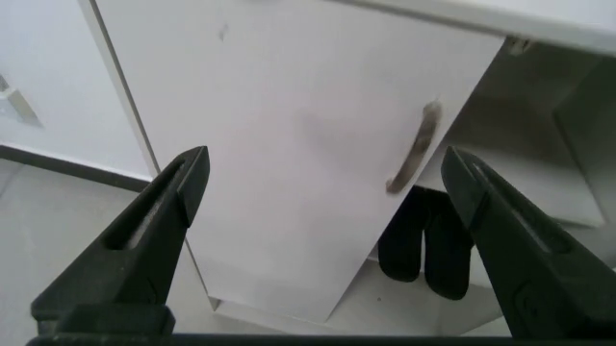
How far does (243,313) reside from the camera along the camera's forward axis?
706 mm

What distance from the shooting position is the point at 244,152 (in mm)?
318

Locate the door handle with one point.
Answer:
(414, 149)

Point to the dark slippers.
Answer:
[429,255]

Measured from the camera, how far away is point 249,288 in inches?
23.77

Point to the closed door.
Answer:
(269, 144)

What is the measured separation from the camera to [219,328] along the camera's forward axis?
684 mm

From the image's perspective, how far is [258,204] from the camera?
38.3 centimetres
